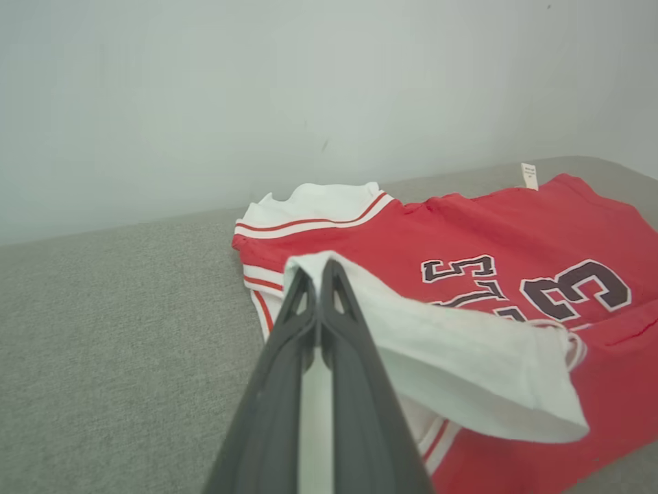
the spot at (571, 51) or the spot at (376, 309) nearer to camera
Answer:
The spot at (376, 309)
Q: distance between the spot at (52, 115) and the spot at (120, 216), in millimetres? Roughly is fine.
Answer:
142 mm
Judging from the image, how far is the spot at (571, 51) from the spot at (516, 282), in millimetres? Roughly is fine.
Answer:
582 mm
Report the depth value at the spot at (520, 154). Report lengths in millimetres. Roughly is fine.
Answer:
696 mm
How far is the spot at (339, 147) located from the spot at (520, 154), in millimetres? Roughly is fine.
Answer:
412 mm
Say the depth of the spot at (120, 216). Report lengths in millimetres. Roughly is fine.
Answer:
450 mm
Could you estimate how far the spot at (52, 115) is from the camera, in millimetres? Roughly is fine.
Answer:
362 mm
